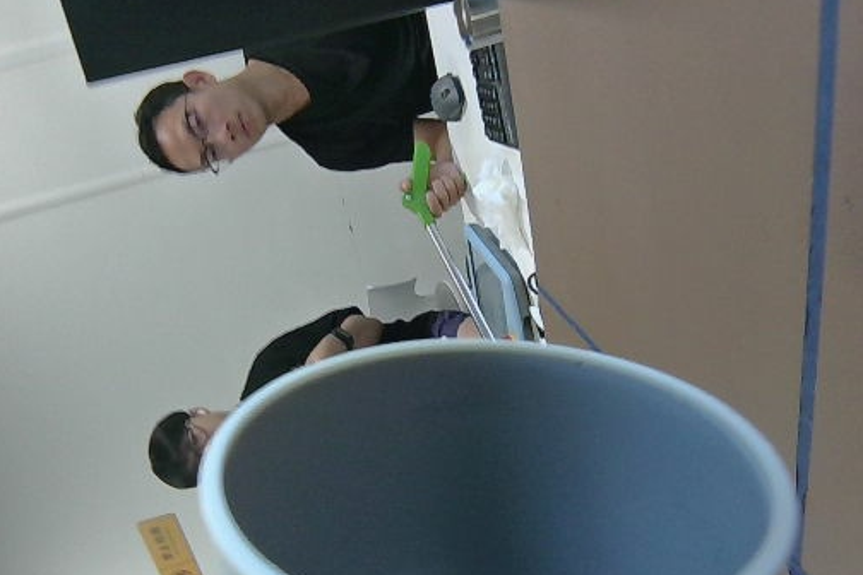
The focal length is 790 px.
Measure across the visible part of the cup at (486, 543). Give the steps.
Real size ≈ 8.4 cm
Endpoints: (214, 543), (793, 543)
Size in the image = 793 − 214 = 579 px
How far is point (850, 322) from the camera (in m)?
0.356
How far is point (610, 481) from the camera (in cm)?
14.8
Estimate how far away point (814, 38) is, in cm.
32.5
